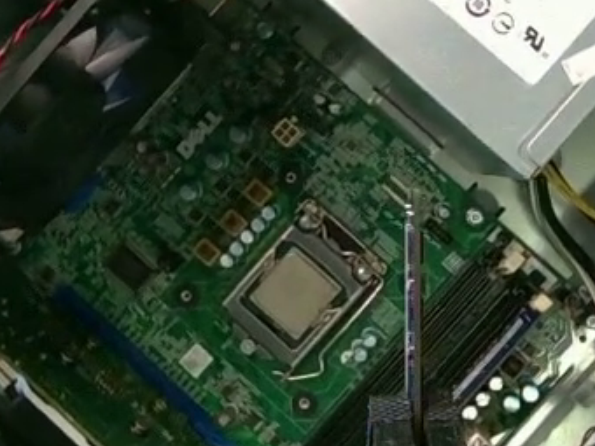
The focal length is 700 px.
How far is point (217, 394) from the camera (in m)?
0.33
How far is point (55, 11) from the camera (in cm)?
18.8
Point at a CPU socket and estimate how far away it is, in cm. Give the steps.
Pixel: (315, 278)
Edges: (260, 343), (352, 235)
Apparent size = √((352 - 260)² + (343 - 235)²) = 142 px
Actual size ≈ 6.5 cm
Depth = focal length · actual size / apparent size = 700 · 6.5 / 142 = 32.0 cm
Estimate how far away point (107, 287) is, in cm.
32.9
